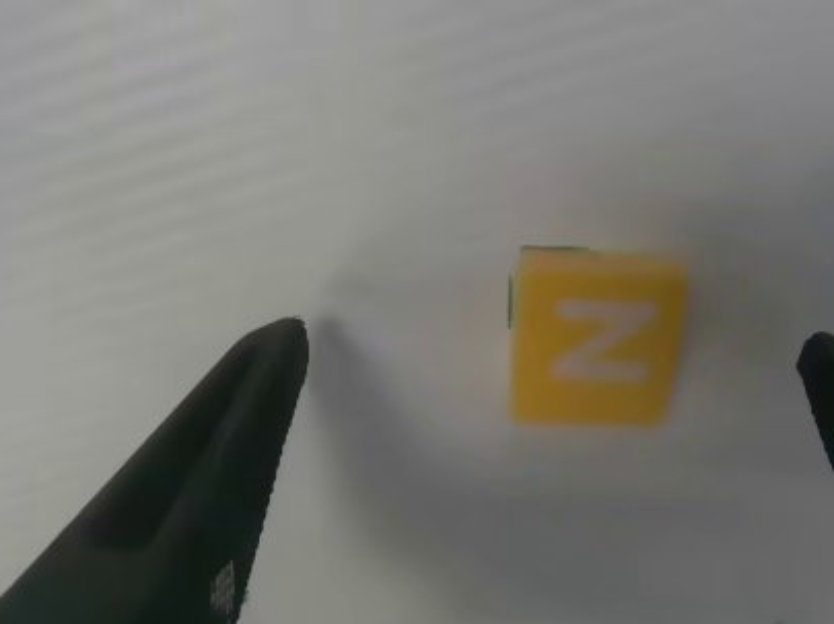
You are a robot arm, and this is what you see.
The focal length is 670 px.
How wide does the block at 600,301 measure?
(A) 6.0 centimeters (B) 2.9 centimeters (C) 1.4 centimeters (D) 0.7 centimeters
B
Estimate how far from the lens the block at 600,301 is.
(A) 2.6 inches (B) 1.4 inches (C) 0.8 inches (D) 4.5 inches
D
